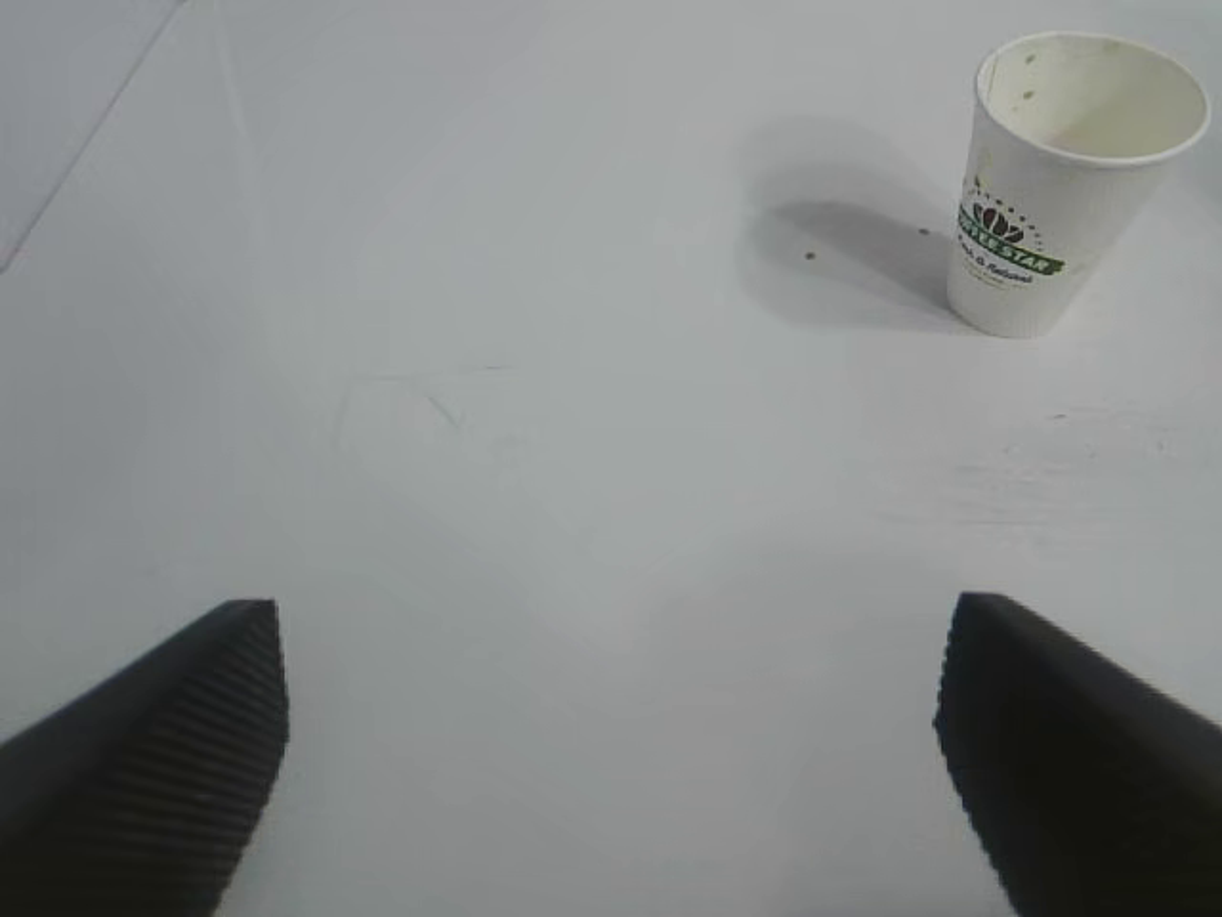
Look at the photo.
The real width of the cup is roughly 7.4 cm.
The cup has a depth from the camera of 42.6 cm.
